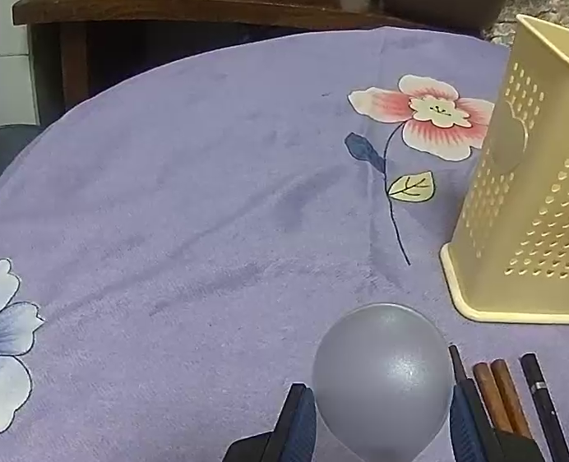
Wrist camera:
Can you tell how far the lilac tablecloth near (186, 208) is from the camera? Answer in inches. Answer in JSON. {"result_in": 12.2}
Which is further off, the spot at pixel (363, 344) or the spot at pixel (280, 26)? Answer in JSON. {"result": "spot at pixel (280, 26)"}
